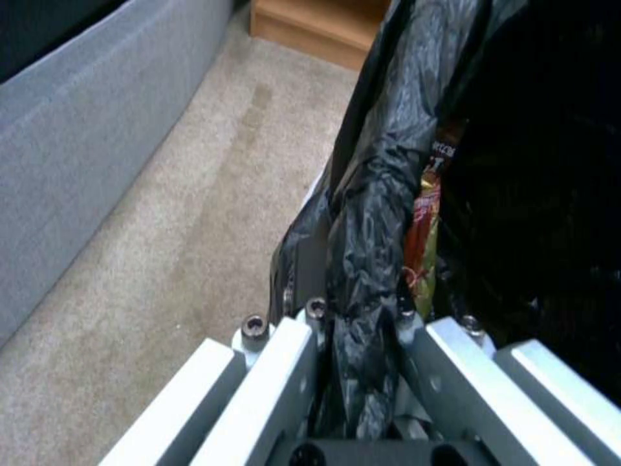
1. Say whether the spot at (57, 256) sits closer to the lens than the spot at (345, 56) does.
yes
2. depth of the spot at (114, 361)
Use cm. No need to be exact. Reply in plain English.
Depth: 39 cm.
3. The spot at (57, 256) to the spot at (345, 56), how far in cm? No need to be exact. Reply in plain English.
That's roughly 78 cm.
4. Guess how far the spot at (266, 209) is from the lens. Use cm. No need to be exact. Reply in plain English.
That's 58 cm.
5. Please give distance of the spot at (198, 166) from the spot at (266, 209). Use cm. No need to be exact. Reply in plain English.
They're about 15 cm apart.
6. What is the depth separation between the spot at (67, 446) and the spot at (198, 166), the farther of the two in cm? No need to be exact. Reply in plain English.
Something like 26 cm.
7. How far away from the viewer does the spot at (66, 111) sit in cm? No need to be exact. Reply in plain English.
Depth: 38 cm.
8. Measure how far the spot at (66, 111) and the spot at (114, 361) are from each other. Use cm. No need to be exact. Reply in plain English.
Roughly 24 cm in a straight line.
